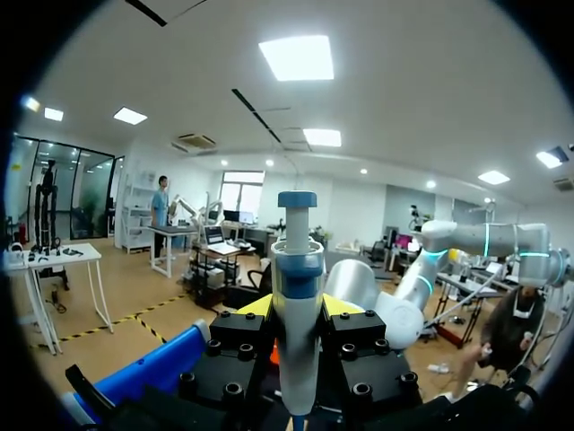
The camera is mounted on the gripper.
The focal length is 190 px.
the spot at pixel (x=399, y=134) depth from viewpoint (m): 2.304
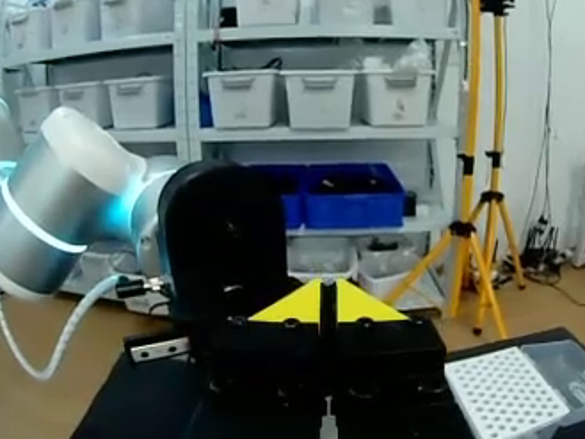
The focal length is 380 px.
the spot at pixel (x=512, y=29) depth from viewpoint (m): 1.737
